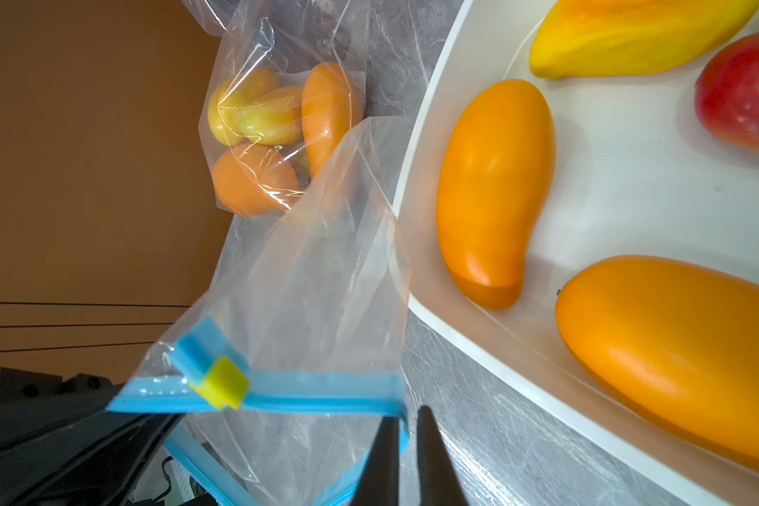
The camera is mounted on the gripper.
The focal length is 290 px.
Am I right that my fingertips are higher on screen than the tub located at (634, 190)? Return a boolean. False
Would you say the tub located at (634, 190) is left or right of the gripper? Right
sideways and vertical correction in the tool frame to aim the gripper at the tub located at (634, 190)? 6.1 inches right, 1.4 inches up
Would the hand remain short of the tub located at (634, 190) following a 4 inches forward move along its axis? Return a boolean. True
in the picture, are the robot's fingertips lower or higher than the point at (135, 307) Lower
